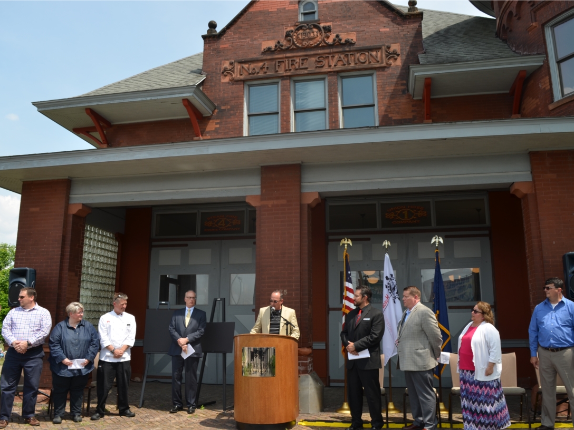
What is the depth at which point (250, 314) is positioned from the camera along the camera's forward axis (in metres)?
11.0

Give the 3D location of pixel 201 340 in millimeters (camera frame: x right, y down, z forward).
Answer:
(-1348, 1993, 8128)

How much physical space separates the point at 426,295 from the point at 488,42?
19.1ft

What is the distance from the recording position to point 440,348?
6.19 meters

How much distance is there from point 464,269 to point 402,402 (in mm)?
3285

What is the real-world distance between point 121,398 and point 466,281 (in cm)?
676

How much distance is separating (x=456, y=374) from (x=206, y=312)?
5848 millimetres

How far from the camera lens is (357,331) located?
21.6ft

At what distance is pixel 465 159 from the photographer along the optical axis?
8.38 m

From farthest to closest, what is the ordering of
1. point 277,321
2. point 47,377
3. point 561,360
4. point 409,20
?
point 409,20, point 47,377, point 277,321, point 561,360

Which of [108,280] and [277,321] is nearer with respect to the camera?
[277,321]

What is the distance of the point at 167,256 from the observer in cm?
1175

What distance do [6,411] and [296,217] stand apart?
498 cm

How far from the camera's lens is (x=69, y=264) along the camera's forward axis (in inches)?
378

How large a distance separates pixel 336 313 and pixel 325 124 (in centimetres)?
409

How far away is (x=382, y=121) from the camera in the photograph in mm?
10845

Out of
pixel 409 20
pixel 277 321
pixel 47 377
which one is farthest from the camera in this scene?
pixel 409 20

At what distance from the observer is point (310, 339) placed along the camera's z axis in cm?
831

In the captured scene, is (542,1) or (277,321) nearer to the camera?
(277,321)

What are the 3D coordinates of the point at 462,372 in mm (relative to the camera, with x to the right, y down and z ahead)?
(2045, 1836, 5910)

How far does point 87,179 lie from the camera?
977 cm

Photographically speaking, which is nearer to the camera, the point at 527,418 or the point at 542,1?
the point at 527,418

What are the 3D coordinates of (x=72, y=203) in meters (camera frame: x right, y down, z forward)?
(-4.09, -0.22, 9.82)
